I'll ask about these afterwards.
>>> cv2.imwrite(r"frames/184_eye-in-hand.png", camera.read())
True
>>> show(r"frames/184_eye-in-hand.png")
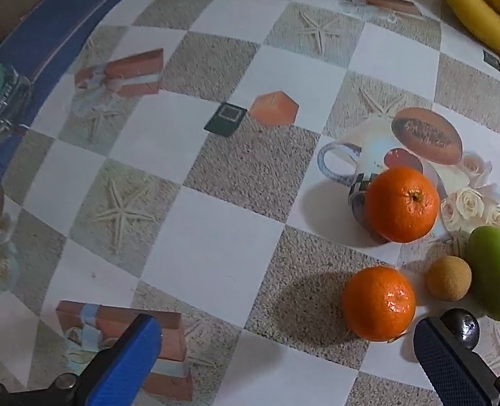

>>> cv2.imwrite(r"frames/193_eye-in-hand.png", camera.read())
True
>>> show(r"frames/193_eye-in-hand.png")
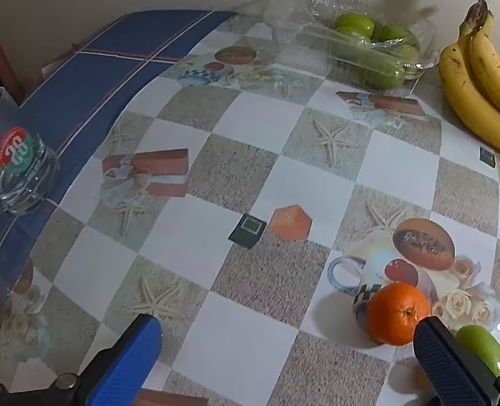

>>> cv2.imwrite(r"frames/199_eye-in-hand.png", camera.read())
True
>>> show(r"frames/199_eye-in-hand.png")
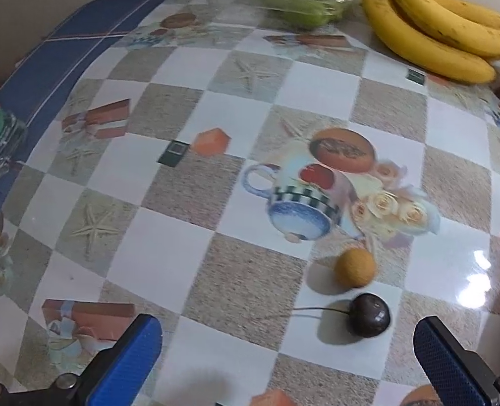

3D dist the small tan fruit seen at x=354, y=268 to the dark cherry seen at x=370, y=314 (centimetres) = 3
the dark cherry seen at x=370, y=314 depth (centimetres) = 15
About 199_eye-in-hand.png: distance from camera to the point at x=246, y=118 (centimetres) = 25
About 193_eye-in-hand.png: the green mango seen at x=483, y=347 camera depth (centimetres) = 13
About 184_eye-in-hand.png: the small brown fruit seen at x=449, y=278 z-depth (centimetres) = 12
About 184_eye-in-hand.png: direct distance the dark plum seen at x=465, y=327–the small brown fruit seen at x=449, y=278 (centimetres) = 3
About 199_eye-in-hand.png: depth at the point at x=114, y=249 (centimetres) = 21
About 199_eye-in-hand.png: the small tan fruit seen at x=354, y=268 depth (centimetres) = 16
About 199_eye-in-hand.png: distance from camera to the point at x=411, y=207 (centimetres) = 20
